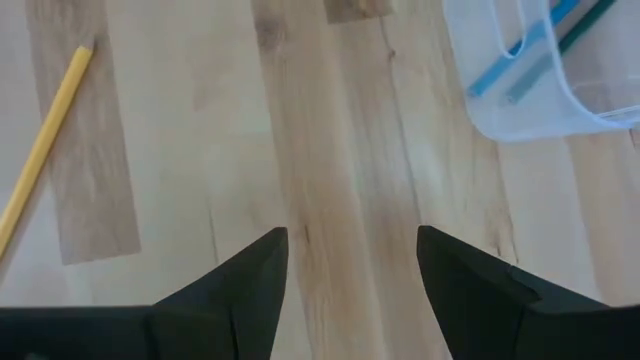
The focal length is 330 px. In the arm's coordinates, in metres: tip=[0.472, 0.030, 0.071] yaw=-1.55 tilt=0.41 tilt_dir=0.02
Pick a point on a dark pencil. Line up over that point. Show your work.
Dark pencil: at (565, 45)
Where the gripper would land: (339, 220)
Error right in the image: about 0.134 m
Error up in the image: about 0.105 m
Image right, in the arm's axes = (cos(yaw), sin(yaw)) = (cos(-1.55), sin(-1.55)) = (0.021, -1.000)
Image up, in the arm's axes = (-sin(yaw), cos(yaw)) = (1.000, 0.021)
Move = error right * image right + error up * image up = 0.134 * (0.021, -1.000) + 0.105 * (1.000, 0.021) = (0.108, -0.132) m
New position = tip + move = (0.472, 0.030) + (0.108, -0.132) = (0.580, -0.102) m
Distance to move = sqrt(0.108^2 + (-0.132)^2) = 0.171 m
Already lined up (within 0.02 m)? 0.171 >= 0.02, so no
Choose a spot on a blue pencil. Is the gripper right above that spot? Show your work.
Blue pencil: at (526, 45)
Where the gripper would land: (339, 220)
Error right in the image: about 0.113 m
Error up in the image: about 0.107 m
Image right, in the arm's axes = (cos(yaw), sin(yaw)) = (cos(-1.55), sin(-1.55)) = (0.021, -1.000)
Image up, in the arm's axes = (-sin(yaw), cos(yaw)) = (1.000, 0.021)
Move = error right * image right + error up * image up = 0.113 * (0.021, -1.000) + 0.107 * (1.000, 0.021) = (0.109, -0.111) m
New position = tip + move = (0.472, 0.030) + (0.109, -0.111) = (0.581, -0.081) m
Distance to move = sqrt(0.109^2 + (-0.111)^2) = 0.156 m
Lined up (within 0.02 m)? 0.156 >= 0.02, so no
